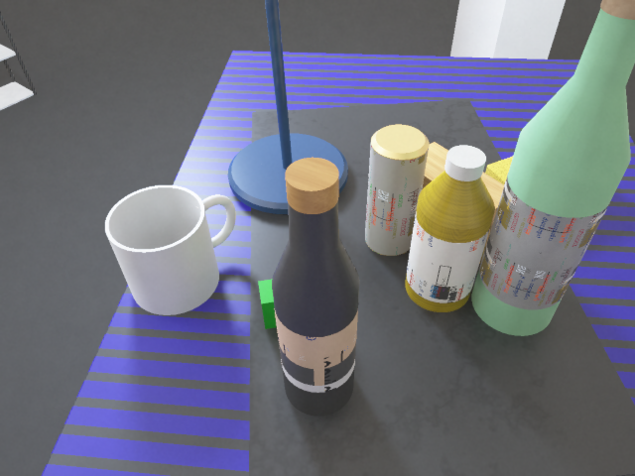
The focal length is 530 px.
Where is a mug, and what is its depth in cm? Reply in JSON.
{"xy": [175, 265], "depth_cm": 46.9}
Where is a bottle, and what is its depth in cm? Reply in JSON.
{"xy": [316, 294], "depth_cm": 33.2}
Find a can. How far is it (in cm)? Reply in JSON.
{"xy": [394, 187], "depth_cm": 49.1}
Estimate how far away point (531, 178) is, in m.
0.379
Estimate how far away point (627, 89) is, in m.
2.062
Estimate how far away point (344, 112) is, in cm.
76.0
